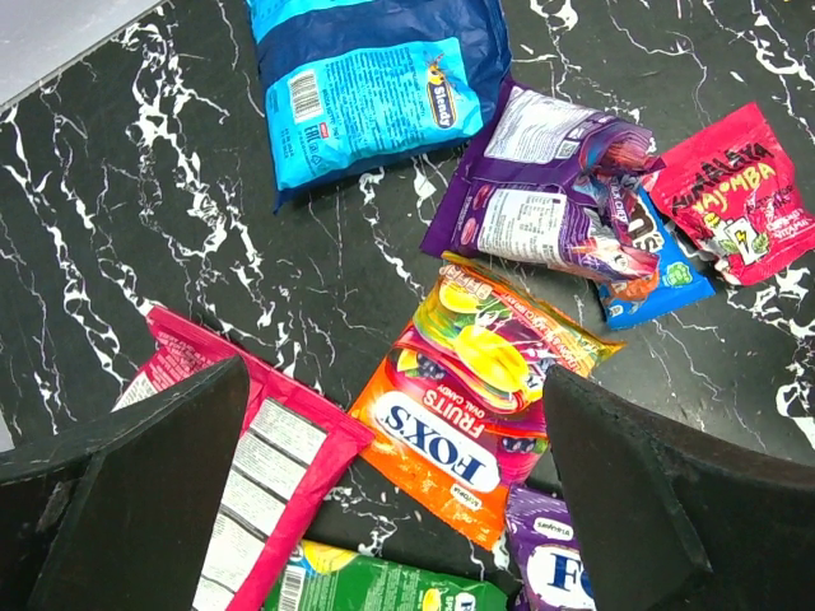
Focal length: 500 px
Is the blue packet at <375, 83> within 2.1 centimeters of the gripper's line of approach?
No.
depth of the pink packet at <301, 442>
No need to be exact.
36 centimeters.
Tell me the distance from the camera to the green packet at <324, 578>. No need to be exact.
36 centimeters.
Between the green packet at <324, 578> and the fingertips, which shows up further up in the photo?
The fingertips.
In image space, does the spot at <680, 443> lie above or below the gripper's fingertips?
Below.
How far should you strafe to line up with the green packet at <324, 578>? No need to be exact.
5 centimeters left.
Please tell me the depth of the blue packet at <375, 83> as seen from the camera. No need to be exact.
33 centimeters.
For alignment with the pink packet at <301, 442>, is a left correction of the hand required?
Yes.
